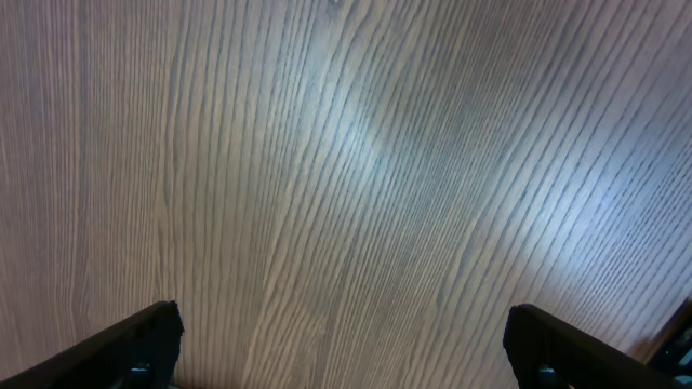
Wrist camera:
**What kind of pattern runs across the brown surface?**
It has a wood-grain pattern of dark, mostly lengthwise lines.

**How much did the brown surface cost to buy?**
The photo can't tell us what it cost.

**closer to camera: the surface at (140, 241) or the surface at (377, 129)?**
the surface at (377, 129)

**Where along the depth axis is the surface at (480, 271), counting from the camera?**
about 0.318 m

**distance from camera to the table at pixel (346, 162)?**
about 0.302 m

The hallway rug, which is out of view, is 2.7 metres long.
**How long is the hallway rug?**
The hallway rug is 2.7 metres long.

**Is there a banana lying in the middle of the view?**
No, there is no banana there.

